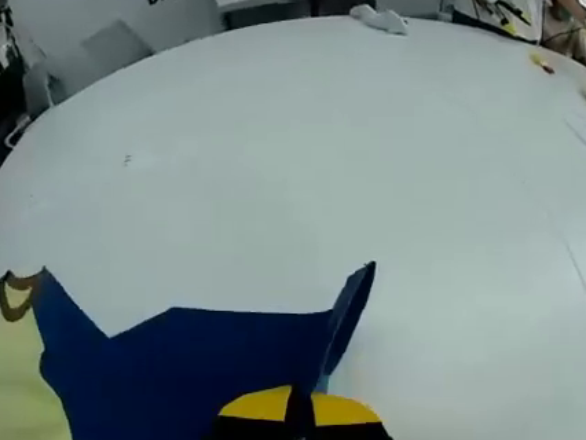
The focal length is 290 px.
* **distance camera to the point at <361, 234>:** 9.3 inches
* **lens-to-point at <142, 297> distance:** 8.8 inches
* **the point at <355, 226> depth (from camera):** 9.5 inches
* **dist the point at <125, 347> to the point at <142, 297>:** 1.9 inches
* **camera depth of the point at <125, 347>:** 7.6 inches
